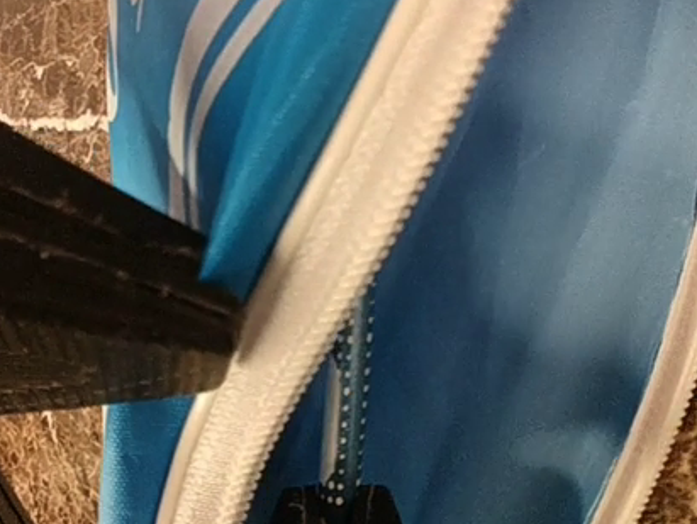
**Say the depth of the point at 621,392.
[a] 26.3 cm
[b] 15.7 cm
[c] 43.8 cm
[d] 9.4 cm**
d

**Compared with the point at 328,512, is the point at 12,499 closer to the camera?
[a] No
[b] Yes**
a

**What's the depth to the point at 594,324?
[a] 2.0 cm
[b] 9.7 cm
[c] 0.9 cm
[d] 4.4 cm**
b

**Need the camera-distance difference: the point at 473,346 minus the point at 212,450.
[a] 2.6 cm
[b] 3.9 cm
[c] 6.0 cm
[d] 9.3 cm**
b

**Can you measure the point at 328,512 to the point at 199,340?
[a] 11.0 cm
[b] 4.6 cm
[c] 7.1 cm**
b

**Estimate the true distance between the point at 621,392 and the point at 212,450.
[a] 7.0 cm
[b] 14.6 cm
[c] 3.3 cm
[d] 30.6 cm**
a

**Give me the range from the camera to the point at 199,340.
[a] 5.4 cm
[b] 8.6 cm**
a

